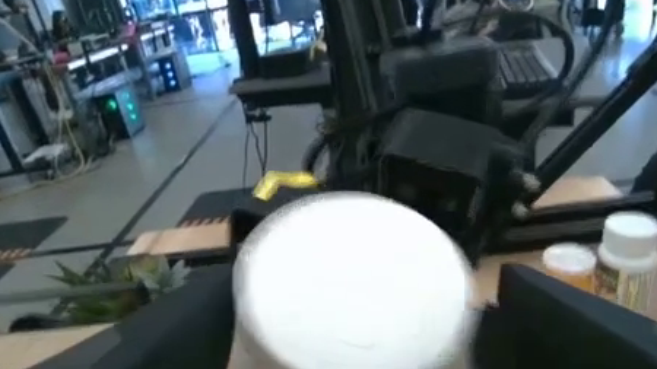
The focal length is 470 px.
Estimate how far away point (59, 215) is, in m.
3.043
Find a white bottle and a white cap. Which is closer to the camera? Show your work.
White bottle: at (627, 251), depth ≈ 42.1 cm
White cap: at (355, 274), depth ≈ 10.3 cm
Depths: 10.3 < 42.1
Answer: white cap
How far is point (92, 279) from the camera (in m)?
0.500
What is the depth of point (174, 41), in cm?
467.3
